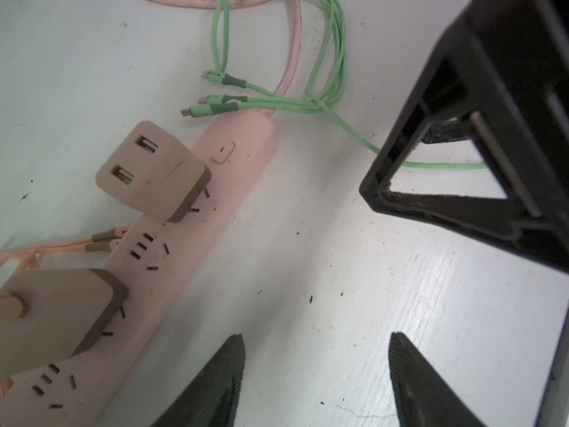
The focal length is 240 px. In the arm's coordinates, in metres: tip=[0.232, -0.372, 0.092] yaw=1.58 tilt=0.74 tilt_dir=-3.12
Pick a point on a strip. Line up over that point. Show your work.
Strip: pixel (188, 236)
Spot straight below the gripper: (320, 316)
Offset right in the image ≈ -0.087 m
Offset up in the image ≈ 0.050 m
Image right, in the arm's axes = (cos(yaw), sin(yaw)) = (cos(1.58), sin(1.58)) = (-0.009, 1.000)
Image up, in the arm's axes = (-sin(yaw), cos(yaw)) = (-1.000, -0.009)
Move = offset right × image right + offset up × image up = -0.087 × (-0.009, 1.000) + 0.050 × (-1.000, -0.009) = (-0.049, -0.087) m
Goal = tip + move = (0.232, -0.372) + (-0.049, -0.087) = (0.183, -0.459) m
Distance to move = √((-0.049)² + (-0.087)²) = 0.100 m
Lined up to begin with (within 0.02 m)? 0.100 ≥ 0.02, so no
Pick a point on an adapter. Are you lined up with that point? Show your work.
Adapter: pixel (54, 314)
Spot straight below the gripper: (320, 316)
Offset right in the image ≈ -0.124 m
Offset up in the image ≈ 0.009 m
Image right, in the arm's axes = (cos(yaw), sin(yaw)) = (cos(1.58), sin(1.58)) = (-0.009, 1.000)
Image up, in the arm's axes = (-sin(yaw), cos(yaw)) = (-1.000, -0.009)
Move = offset right × image right + offset up × image up = -0.124 × (-0.009, 1.000) + 0.009 × (-1.000, -0.009) = (-0.008, -0.124) m
Goal = tip + move = (0.232, -0.372) + (-0.008, -0.124) = (0.224, -0.496) m
Distance to move = √((-0.008)² + (-0.124)²) = 0.124 m
Lined up (within 0.02 m)? 0.124 ≥ 0.02, so no
